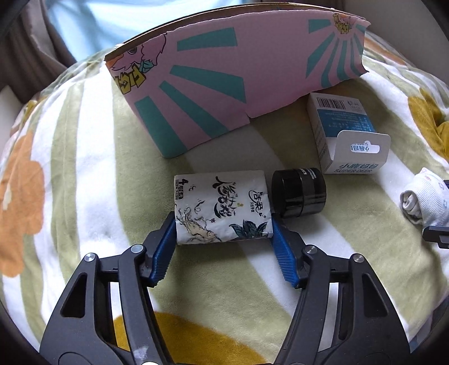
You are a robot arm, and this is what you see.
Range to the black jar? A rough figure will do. 4 inches
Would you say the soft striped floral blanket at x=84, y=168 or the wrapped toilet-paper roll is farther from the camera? the soft striped floral blanket
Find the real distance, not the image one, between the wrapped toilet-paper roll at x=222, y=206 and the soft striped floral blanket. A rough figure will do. 7 inches
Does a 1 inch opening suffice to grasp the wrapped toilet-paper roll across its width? no
